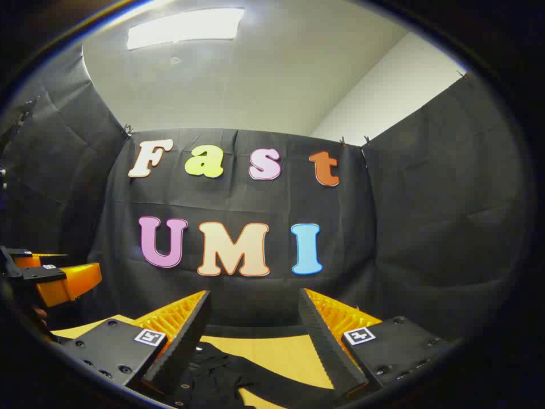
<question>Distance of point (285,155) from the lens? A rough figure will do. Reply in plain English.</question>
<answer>117 centimeters from the camera.</answer>
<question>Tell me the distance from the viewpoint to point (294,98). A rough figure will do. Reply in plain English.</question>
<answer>Its depth is about 206 centimeters.</answer>
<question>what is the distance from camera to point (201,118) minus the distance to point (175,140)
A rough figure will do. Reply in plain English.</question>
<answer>Estimated 106 centimeters.</answer>
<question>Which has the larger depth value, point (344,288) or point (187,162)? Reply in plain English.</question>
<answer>Point (187,162), it's more distant.</answer>
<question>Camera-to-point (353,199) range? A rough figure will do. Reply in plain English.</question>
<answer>Looks like 110 centimeters.</answer>
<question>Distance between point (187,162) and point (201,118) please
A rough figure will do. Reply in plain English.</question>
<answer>Around 157 centimeters, point to point.</answer>
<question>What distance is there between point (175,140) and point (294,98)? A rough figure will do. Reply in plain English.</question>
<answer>Straight line: 171 centimeters.</answer>
